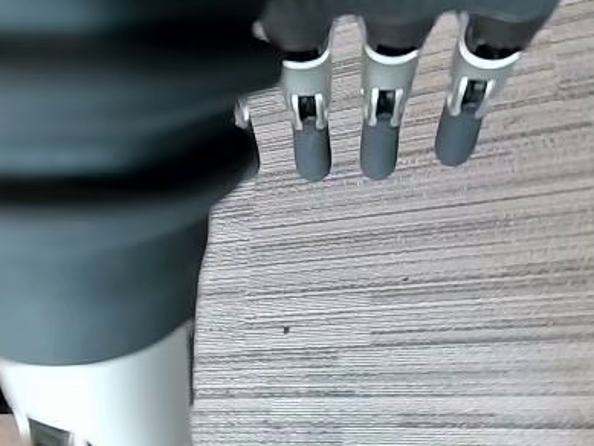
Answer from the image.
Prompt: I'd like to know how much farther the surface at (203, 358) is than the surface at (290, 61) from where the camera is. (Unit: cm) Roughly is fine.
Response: 57 cm

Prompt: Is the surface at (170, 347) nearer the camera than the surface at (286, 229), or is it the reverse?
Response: the surface at (170, 347)

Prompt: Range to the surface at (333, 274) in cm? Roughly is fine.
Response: 67 cm

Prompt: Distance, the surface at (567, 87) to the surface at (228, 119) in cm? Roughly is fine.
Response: 72 cm

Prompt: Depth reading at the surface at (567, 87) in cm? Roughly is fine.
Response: 66 cm

